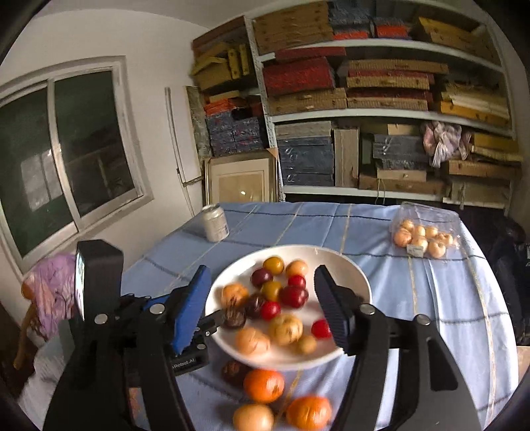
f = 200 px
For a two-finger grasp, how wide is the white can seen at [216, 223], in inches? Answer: Best guess: 2.5 in.
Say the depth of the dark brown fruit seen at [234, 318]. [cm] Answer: About 26.5 cm.
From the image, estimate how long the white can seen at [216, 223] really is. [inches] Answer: My estimate is 3.9 in.
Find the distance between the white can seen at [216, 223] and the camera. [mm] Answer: It's about 514 mm away.
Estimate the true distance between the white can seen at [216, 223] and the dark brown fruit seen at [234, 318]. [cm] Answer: Around 29.2 cm, point to point.
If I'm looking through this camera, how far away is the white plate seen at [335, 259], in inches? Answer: Roughly 13.8 in from the viewpoint.
